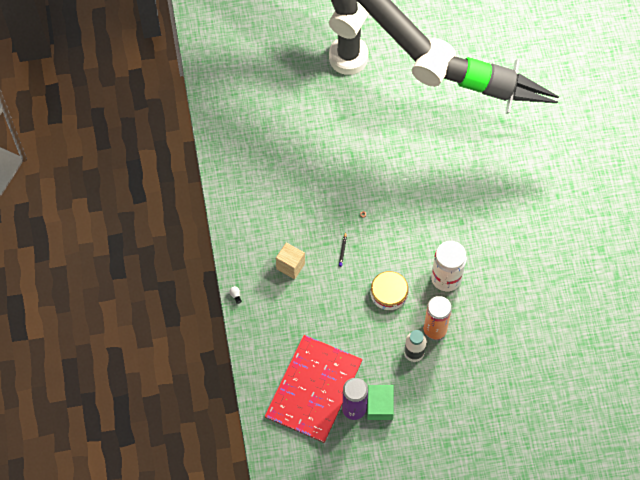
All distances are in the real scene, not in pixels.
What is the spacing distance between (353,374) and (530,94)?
2.413ft

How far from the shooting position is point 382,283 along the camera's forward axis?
11.056ft

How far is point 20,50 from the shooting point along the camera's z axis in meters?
4.634

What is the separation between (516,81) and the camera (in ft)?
10.834

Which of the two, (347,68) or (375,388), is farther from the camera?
(347,68)

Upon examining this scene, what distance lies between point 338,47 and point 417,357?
793mm

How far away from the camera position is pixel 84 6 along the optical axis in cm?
478.3

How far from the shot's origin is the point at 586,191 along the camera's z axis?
350.5 cm

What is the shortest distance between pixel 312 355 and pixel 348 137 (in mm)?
563

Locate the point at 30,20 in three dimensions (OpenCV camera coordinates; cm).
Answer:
(-87.0, -66.0, 450.0)

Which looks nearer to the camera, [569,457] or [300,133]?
[569,457]

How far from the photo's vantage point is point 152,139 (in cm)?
458.1

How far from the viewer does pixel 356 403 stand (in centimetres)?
316.5

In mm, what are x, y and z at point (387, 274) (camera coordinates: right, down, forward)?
(152, 78, 3379)

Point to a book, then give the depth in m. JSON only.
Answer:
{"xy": [313, 388], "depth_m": 3.290}

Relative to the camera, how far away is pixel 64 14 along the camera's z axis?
4770 millimetres

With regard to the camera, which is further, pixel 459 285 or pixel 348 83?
pixel 348 83

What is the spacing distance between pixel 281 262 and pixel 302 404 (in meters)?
0.327
